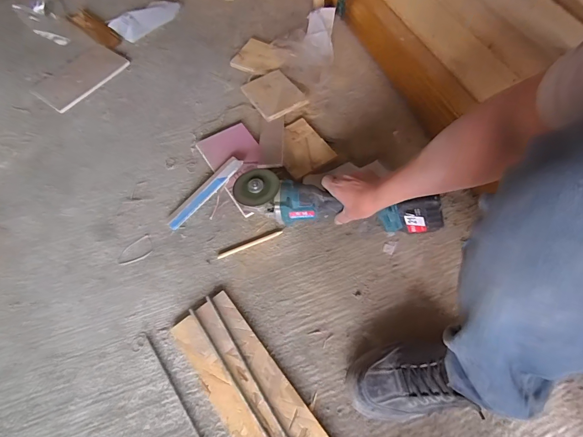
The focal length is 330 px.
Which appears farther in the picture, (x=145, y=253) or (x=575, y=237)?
(x=145, y=253)

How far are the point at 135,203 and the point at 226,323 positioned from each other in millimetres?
326

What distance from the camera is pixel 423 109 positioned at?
77.7 cm

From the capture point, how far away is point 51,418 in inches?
19.72

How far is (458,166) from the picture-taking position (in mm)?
394

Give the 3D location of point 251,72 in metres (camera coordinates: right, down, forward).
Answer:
(-0.106, -0.379, 0.867)

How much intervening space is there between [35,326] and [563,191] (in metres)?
0.733

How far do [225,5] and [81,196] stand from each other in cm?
70.6

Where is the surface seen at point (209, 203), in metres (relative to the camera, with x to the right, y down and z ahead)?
(-0.172, -0.030, 0.693)

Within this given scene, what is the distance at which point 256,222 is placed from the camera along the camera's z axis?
0.664m

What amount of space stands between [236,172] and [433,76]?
0.480m

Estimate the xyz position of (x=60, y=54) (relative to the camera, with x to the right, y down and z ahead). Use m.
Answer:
(-0.634, -0.450, 0.910)

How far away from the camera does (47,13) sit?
38.26 inches

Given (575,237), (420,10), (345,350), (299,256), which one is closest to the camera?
(575,237)

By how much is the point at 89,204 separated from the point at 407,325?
66.5 centimetres

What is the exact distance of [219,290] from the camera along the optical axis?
23.48 inches

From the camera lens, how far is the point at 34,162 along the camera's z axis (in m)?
0.747

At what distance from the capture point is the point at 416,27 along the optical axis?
77.2 centimetres

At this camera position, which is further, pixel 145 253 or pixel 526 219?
pixel 145 253

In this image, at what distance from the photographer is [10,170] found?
2.408 feet

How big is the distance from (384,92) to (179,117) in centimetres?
51.3

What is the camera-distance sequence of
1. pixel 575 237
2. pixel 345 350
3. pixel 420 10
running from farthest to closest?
1. pixel 420 10
2. pixel 345 350
3. pixel 575 237

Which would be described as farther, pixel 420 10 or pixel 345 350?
pixel 420 10
